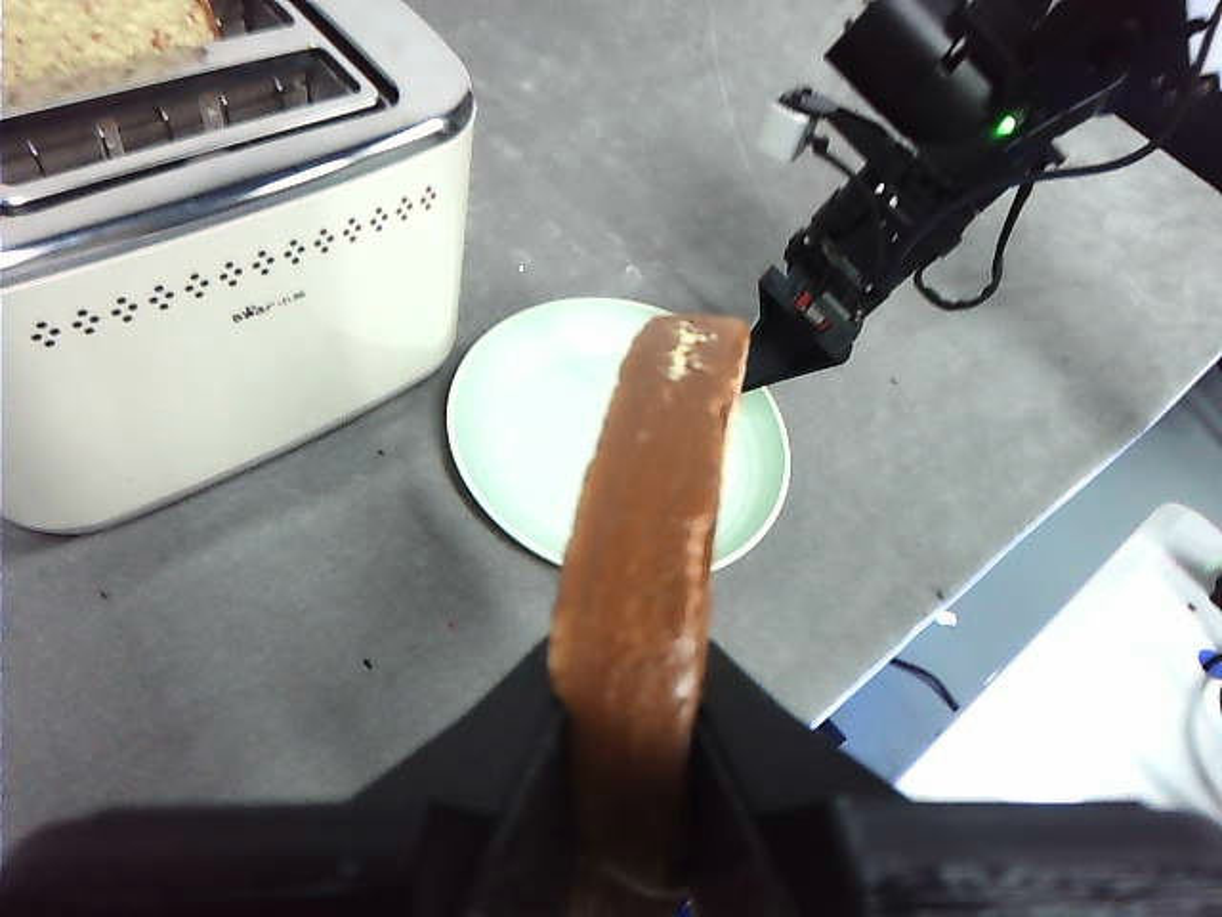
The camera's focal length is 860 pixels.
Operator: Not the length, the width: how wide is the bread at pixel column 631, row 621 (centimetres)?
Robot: 1.6 centimetres
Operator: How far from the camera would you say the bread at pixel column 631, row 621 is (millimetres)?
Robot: 89 millimetres
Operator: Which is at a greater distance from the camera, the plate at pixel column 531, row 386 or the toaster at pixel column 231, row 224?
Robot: the plate
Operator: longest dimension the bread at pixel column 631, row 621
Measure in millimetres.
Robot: 70 millimetres
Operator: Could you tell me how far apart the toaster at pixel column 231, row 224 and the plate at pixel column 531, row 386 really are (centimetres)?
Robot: 22.8 centimetres
